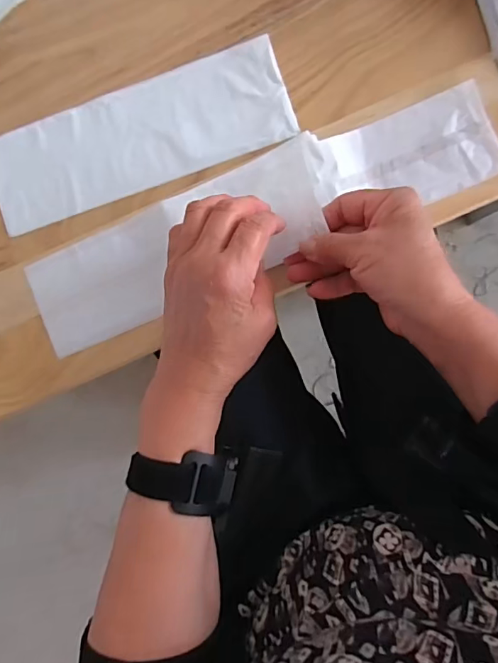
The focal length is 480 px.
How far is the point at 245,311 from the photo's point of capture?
11.21 inches

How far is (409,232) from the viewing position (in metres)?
0.276

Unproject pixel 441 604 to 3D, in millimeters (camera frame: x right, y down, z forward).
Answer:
(98, 138, 247)

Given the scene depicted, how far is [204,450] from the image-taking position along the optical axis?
300mm

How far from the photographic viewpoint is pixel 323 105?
14.27 inches

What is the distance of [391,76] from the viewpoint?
358mm

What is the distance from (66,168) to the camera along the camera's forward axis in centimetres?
38.9

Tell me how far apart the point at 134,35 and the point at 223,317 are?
0.898 feet

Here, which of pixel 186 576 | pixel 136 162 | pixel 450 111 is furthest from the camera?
pixel 136 162

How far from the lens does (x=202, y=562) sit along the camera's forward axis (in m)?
0.294

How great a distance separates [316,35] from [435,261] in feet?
0.715

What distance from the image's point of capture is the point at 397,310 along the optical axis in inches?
11.05

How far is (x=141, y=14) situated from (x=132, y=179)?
0.454 ft

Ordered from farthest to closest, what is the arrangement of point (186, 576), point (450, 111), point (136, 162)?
point (136, 162), point (450, 111), point (186, 576)

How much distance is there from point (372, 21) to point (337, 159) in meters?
0.114

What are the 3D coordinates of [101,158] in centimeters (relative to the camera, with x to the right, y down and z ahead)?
(-11.9, -14.2, 38.5)

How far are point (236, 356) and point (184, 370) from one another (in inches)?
1.30

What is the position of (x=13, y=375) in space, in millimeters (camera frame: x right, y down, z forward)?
(-194, 34, 404)

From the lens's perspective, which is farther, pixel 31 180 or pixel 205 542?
pixel 31 180

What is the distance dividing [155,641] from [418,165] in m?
0.355

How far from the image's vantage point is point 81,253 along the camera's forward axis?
39.2 cm

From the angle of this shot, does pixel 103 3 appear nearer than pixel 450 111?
No

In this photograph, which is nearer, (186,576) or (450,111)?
(186,576)
